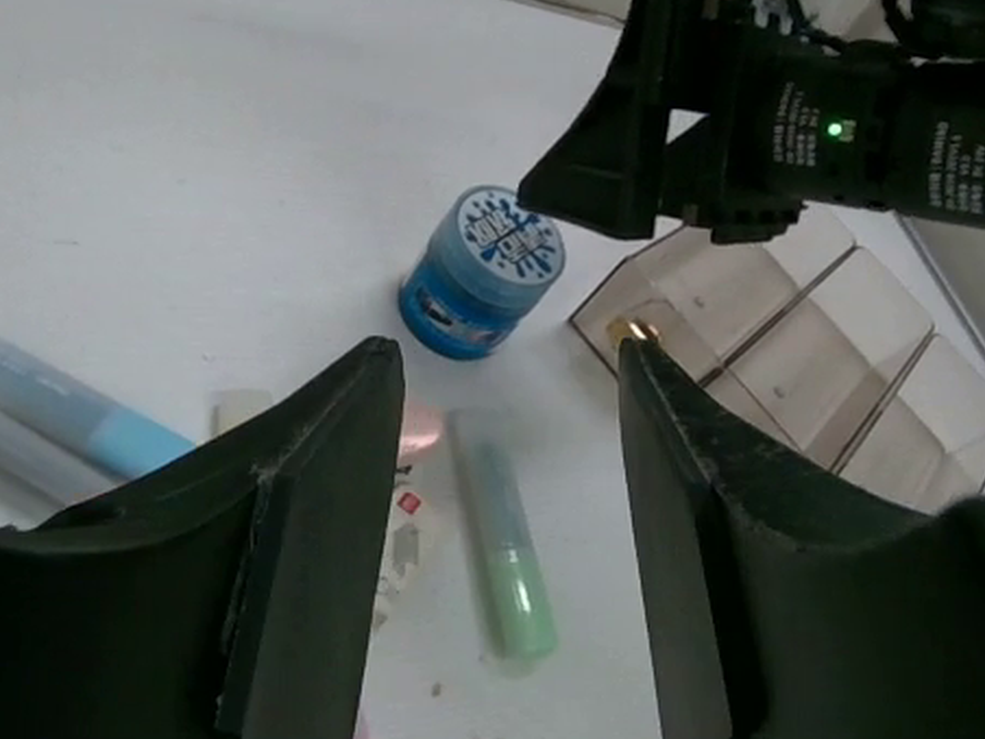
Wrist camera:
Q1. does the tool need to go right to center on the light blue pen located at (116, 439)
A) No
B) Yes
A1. A

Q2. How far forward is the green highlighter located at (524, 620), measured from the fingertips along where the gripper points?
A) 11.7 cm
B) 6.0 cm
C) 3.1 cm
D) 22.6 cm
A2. C

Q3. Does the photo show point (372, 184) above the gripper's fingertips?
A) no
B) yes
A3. B

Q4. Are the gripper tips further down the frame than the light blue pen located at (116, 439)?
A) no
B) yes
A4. A

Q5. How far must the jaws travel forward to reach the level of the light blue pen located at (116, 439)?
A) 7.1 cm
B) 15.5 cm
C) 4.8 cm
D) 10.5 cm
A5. A

